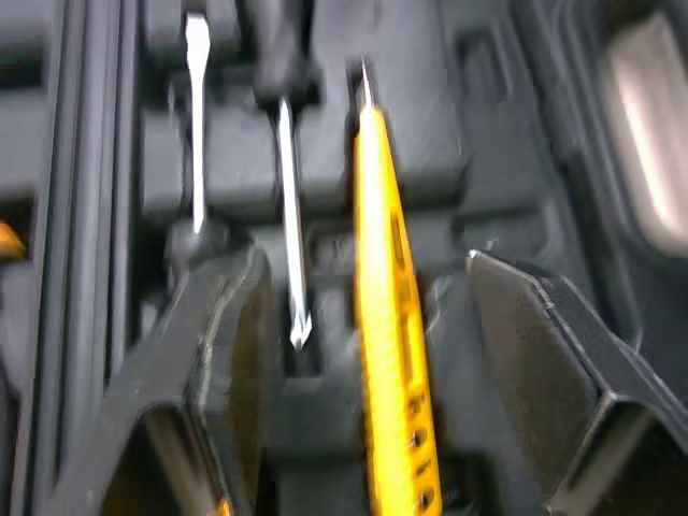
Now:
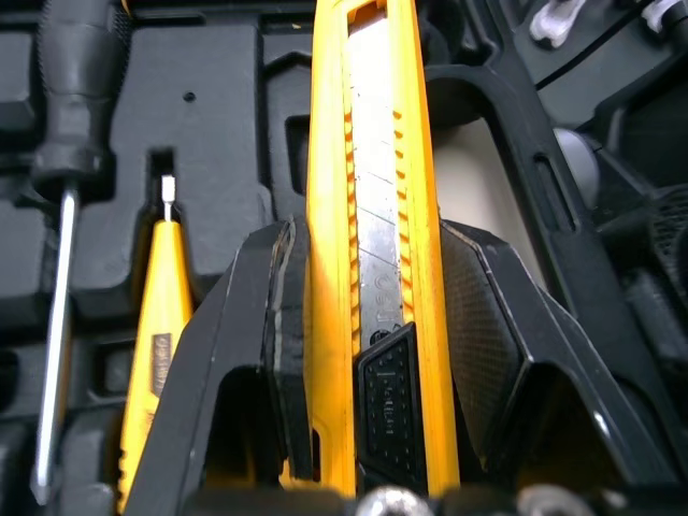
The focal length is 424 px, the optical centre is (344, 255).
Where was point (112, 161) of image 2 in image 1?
[312, 70]
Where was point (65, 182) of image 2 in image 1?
[278, 90]
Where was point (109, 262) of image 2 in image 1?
[325, 159]
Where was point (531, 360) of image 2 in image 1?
on the gripper
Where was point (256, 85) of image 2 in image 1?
out of view
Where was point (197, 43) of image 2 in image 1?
out of view
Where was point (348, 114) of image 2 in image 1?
out of view
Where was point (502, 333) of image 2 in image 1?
on the gripper
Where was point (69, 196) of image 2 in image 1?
[283, 102]
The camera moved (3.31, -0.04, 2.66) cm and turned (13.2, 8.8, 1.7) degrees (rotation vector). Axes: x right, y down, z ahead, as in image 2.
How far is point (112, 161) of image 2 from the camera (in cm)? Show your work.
In image 1: (312, 70)
Lens distortion: small
With the camera's turn undone = (312, 70) rotated by (-13.2, -8.8, -1.7) degrees = (246, 177)
Parallax in x = 246 − 112 = 134 px
Pixels from centre = 246 − 344 = -98 px
Depth = (focal length × move right − pixels from centre × move ahead) ÷ parallax = (424 × 3.31 − (-98) × 2.66) ÷ 134 = (1403.44 − (-260.68)) ÷ 134 = 1664.12 ÷ 134 = 12.4 cm
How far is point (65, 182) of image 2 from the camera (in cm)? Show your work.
In image 1: (278, 90)
Lens distortion: small
With the camera's turn undone = (278, 90) rotated by (-13.2, -8.8, -1.7) degrees = (212, 194)
Parallax in x = 212 − 65 = 147 px
Pixels from centre = 212 − 344 = -132 px
Depth = (focal length × move right − pixels from centre × move ahead) ÷ parallax = (424 × 3.31 − (-132) × 2.66) ÷ 147 = (1403.44 − (-351.12)) ÷ 147 = 1754.56 ÷ 147 = 11.9 cm
